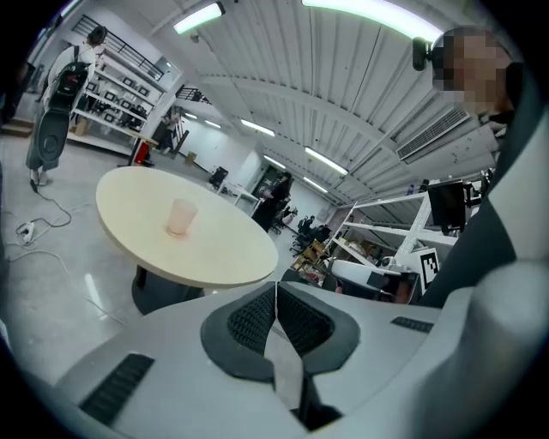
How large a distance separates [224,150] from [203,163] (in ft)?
3.956

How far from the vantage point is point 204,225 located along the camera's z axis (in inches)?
21.86

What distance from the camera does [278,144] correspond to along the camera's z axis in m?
4.790

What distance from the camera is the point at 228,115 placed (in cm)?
406.2

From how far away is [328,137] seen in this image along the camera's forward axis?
275.5 cm

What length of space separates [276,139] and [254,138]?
1216 mm

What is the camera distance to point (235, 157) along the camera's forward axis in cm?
521.2

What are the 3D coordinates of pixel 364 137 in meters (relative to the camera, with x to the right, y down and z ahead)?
(1.743, -1.566, 2.012)

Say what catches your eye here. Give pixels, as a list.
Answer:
- shelf rack [120,103]

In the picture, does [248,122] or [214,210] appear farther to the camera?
[248,122]

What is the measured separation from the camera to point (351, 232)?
3.214 metres

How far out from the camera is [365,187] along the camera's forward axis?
3.594 metres

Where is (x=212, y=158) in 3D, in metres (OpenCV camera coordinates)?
(-2.905, -2.721, 5.311)

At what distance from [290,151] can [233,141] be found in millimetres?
2538

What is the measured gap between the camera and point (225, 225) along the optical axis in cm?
69.7

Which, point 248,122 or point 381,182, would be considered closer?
point 381,182

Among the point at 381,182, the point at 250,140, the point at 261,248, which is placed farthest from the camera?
the point at 250,140

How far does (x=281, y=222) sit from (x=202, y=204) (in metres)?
3.968
